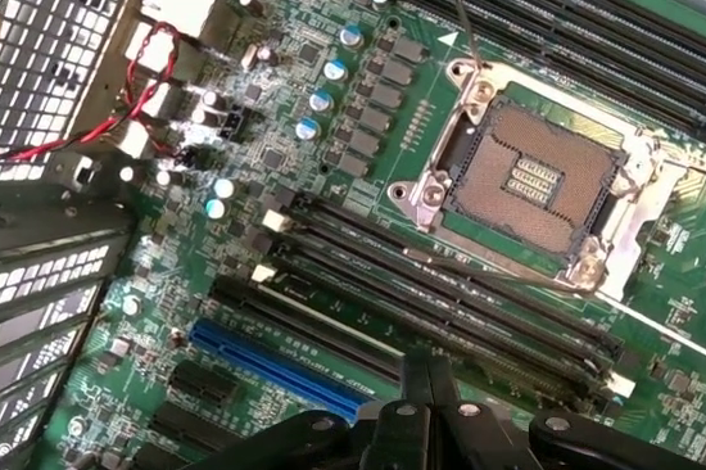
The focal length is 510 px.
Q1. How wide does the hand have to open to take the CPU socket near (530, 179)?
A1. 87 mm

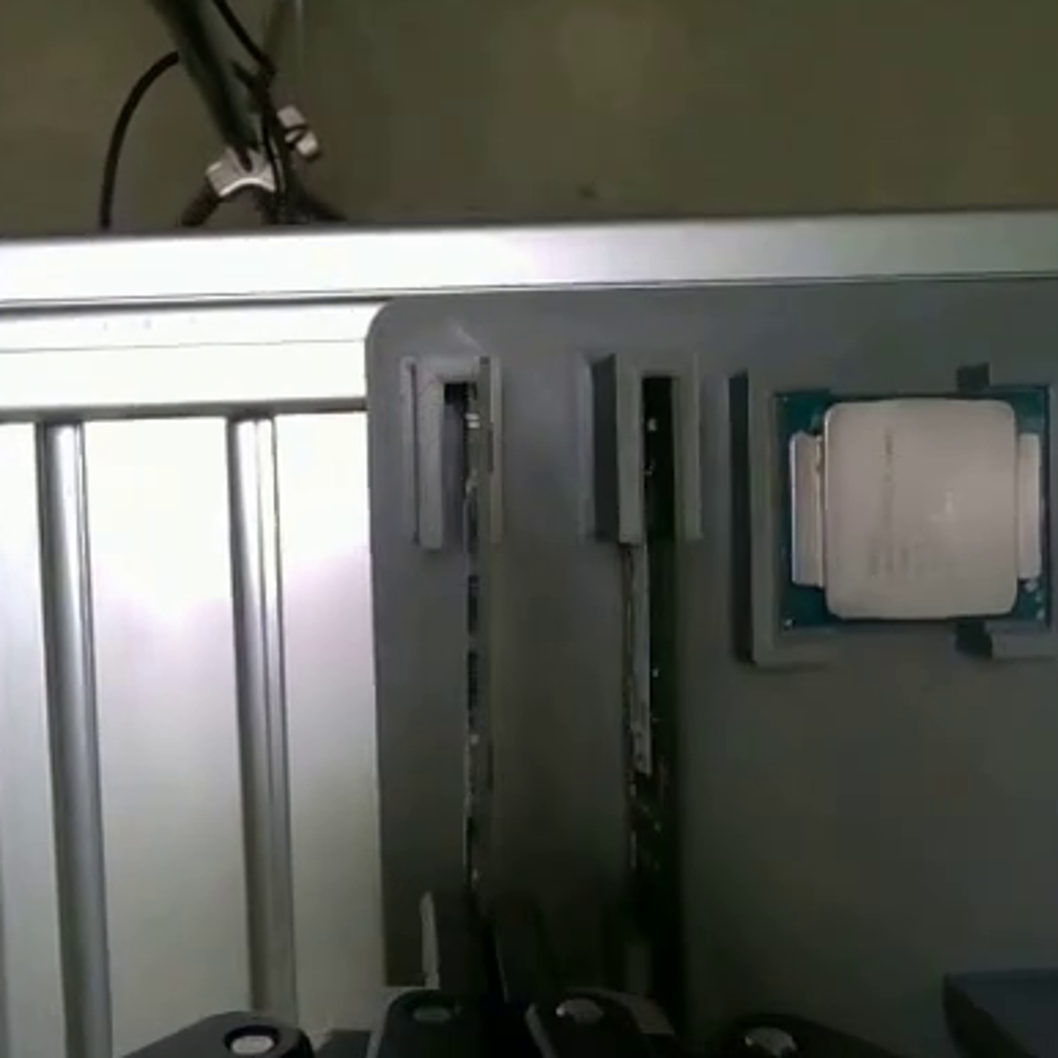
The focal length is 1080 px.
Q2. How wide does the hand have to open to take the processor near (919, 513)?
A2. 51 mm

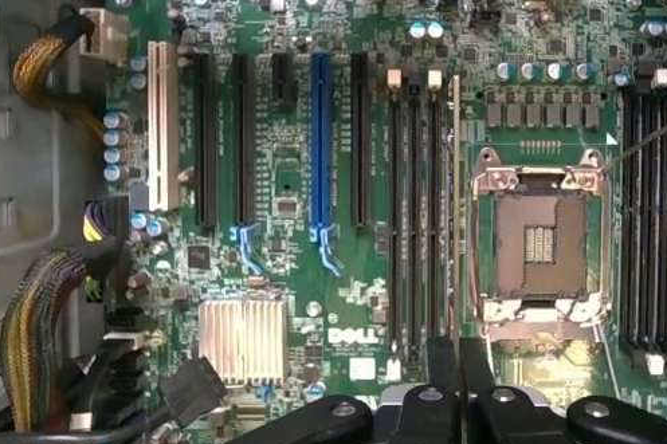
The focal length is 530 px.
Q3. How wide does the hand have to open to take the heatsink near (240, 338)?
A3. 46 mm

